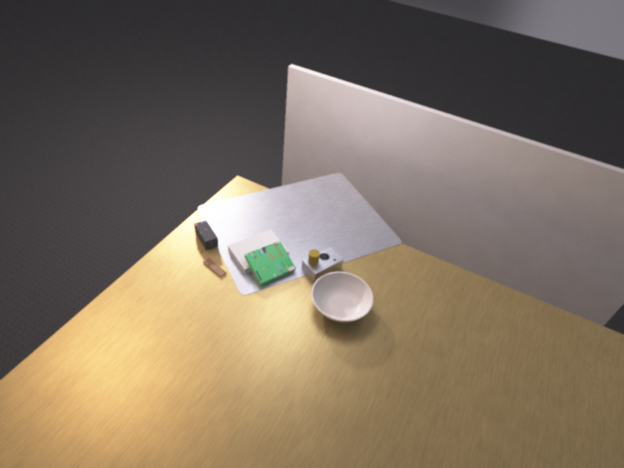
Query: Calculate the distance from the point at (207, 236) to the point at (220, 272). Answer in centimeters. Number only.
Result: 11
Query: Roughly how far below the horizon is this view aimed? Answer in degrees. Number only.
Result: 43
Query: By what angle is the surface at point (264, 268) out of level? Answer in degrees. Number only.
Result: 19
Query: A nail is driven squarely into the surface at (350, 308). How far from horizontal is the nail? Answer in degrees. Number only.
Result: 89
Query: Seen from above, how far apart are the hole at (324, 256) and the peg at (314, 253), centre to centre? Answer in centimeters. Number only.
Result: 4
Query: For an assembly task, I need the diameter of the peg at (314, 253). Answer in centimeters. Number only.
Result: 3
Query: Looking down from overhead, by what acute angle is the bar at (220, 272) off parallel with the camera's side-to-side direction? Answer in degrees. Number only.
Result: 42
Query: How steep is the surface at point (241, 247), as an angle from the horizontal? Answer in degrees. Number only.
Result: 0
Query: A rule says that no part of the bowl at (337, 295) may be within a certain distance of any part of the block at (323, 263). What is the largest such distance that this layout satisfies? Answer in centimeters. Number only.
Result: 2
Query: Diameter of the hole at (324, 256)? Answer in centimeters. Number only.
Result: 3
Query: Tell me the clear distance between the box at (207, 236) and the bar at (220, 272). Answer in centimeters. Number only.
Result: 3
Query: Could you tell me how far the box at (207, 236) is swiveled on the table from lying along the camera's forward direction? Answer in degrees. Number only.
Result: 37
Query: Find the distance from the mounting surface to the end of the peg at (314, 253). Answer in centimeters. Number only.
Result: 3
